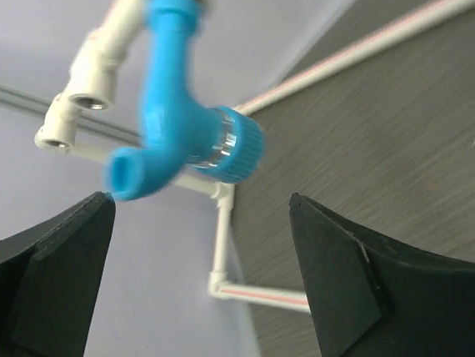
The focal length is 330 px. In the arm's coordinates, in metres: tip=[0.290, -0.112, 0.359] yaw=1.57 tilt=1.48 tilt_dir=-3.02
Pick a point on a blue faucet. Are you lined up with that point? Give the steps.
Blue faucet: at (218, 140)
Going straight down, the gripper lands at: (201, 198)
Gap right in the picture ≈ 0.016 m
Gap up in the picture ≈ 0.022 m
Picture right, in the arm's axes = (cos(yaw), sin(yaw)) = (cos(1.57), sin(1.57)) = (0.001, 1.000)
Picture up, in the arm's axes = (-sin(yaw), cos(yaw)) = (-1.000, 0.001)
Move = gap right · picture right + gap up · picture up = 0.016 · (0.001, 1.000) + 0.022 · (-1.000, 0.001) = (-0.022, 0.016) m
Goal = tip + move = (0.290, -0.112) + (-0.022, 0.016) = (0.268, -0.096) m
Distance to move = √((-0.022)² + 0.016²) = 0.027 m
Lined up (within 0.02 m)? 0.027 ≥ 0.02, so no
